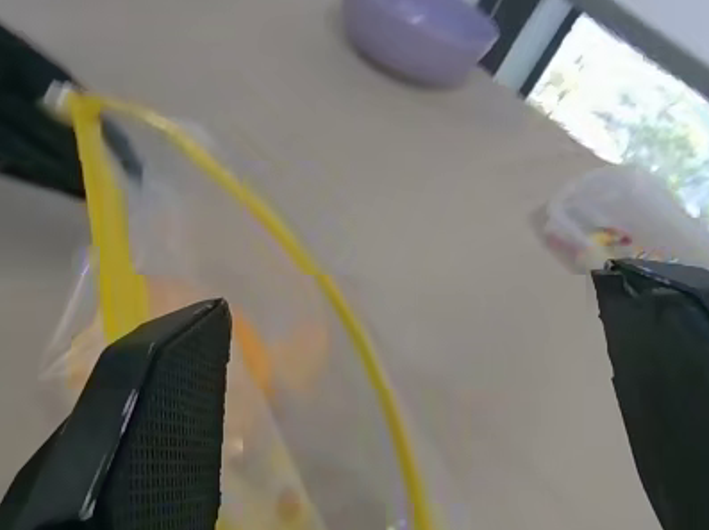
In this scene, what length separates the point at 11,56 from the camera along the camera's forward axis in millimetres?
180

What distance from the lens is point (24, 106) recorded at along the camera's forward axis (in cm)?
18.4

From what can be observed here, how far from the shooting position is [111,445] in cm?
6.5

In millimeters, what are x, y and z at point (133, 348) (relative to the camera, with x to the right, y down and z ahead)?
(-25, 9, 79)

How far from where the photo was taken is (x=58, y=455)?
0.065 meters

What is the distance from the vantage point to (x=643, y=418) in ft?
0.274

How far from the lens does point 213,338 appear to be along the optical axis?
0.323ft

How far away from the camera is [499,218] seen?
43.8 cm

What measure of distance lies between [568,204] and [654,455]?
41.7 centimetres

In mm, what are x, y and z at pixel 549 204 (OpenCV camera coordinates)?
(133, -42, 482)

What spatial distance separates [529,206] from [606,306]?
1.271 feet

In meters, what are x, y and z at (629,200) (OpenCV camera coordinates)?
(0.190, -0.045, 0.487)

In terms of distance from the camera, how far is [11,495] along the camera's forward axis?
0.210 ft

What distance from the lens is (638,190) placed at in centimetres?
49.0

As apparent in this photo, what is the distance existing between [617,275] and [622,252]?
39.4cm
